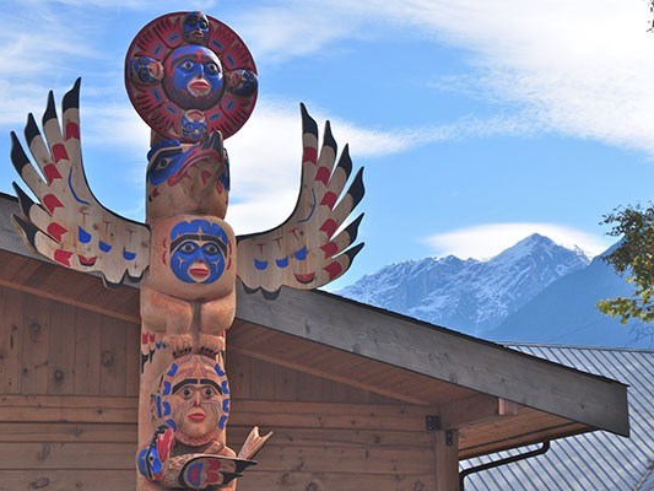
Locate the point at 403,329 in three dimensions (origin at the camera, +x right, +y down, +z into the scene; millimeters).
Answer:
(583, 645, 9565)

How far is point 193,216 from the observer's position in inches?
288

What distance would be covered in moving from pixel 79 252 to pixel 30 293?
248 cm

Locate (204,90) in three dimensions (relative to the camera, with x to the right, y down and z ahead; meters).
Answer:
(-0.75, -0.95, 7.60)

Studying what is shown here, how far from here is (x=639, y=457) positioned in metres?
20.4

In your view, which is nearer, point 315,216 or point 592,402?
point 315,216

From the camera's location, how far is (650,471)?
65.6ft

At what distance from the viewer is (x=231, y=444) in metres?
9.83

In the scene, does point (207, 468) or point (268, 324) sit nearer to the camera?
point (207, 468)

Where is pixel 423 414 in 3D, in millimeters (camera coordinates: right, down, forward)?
(810, 1410, 10426)

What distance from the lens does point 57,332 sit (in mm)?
9475

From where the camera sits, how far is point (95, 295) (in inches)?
369

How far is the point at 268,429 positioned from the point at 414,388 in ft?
4.05

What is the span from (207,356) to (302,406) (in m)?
2.97

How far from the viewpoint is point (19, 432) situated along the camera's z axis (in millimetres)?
9217

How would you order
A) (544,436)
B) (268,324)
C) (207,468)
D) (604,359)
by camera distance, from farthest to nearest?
(604,359) > (544,436) > (268,324) > (207,468)

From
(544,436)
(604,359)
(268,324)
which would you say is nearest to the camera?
(268,324)

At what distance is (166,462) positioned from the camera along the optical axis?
679 cm

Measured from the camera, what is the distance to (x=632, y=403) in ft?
70.8

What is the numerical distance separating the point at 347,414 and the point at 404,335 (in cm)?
103

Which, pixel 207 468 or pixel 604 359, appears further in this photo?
pixel 604 359

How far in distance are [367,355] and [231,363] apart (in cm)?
122

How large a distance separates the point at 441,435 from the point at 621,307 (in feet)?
45.2
